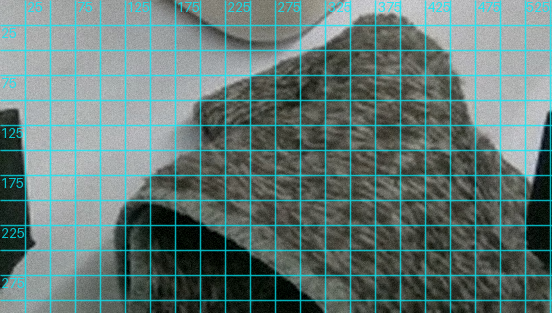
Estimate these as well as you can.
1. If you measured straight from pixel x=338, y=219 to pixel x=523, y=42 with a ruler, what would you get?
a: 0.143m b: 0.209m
b: 0.209m
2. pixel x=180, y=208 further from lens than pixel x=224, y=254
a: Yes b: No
b: No
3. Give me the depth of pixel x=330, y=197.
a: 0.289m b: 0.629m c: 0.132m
c: 0.132m
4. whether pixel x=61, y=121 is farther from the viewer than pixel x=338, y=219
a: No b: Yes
b: Yes
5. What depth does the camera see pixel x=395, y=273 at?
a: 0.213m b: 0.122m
b: 0.122m
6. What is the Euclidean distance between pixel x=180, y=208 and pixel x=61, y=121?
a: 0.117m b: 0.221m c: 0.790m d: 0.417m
a: 0.117m
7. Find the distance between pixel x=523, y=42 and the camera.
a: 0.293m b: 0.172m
a: 0.293m
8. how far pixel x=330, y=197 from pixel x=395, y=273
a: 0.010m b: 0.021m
b: 0.021m
